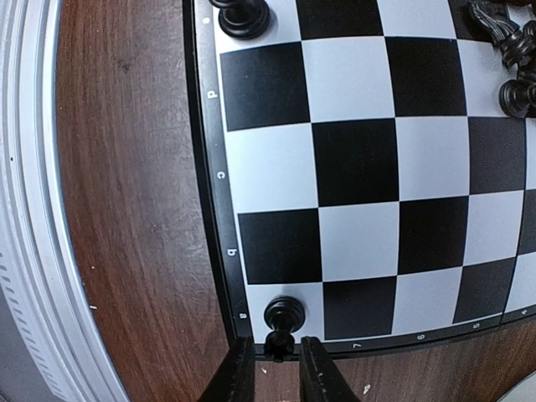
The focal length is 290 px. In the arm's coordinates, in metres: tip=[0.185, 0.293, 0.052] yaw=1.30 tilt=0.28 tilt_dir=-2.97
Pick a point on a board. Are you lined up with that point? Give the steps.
Board: at (367, 172)
Where the gripper would land: (276, 350)
Gap right in the image ≈ 0.032 m
Gap up in the image ≈ 0.062 m
Image right, in the arm's axes = (cos(yaw), sin(yaw)) = (cos(1.30), sin(1.30)) = (0.267, 0.964)
Image up, in the arm's axes = (-sin(yaw), cos(yaw)) = (-0.964, 0.267)
Move = gap right × image right + gap up × image up = 0.032 × (0.267, 0.964) + 0.062 × (-0.964, 0.267) = (-0.051, 0.047) m
New position = tip + move = (0.185, 0.293) + (-0.051, 0.047) = (0.134, 0.340) m
Length of the move = √((-0.051)² + 0.047²) = 0.069 m
Lined up (within 0.02 m)? 0.069 ≥ 0.02, so no
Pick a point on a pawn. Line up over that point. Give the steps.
Pawn: at (243, 18)
Where the gripper would land: (276, 350)
Gap right in the image ≈ -0.011 m
Gap up in the image ≈ 0.116 m
Image right, in the arm's axes = (cos(yaw), sin(yaw)) = (cos(1.30), sin(1.30)) = (0.267, 0.964)
Image up, in the arm's axes = (-sin(yaw), cos(yaw)) = (-0.964, 0.267)
Move = gap right × image right + gap up × image up = -0.011 × (0.267, 0.964) + 0.116 × (-0.964, 0.267) = (-0.115, 0.020) m
New position = tip + move = (0.185, 0.293) + (-0.115, 0.020) = (0.070, 0.313) m
Length of the move = √((-0.115)² + 0.020²) = 0.117 m
Lined up before moving (within 0.02 m)? 0.117 ≥ 0.02, so no
